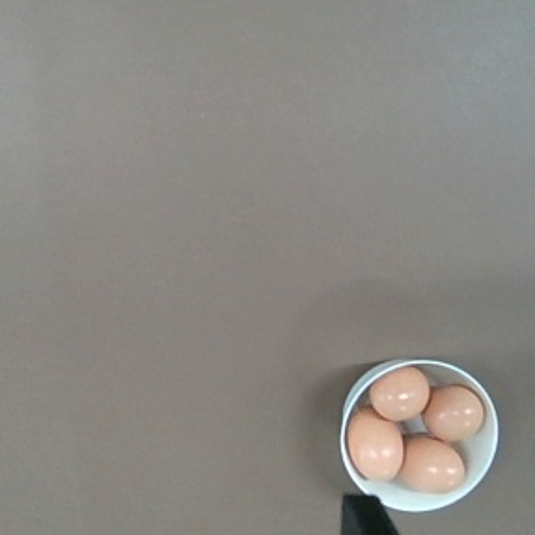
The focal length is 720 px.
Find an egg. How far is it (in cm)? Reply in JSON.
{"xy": [375, 438], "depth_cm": 54.1}
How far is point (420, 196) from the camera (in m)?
0.56
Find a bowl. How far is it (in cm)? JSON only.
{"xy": [480, 448], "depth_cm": 55.8}
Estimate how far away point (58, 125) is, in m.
0.56
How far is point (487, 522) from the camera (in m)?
0.59
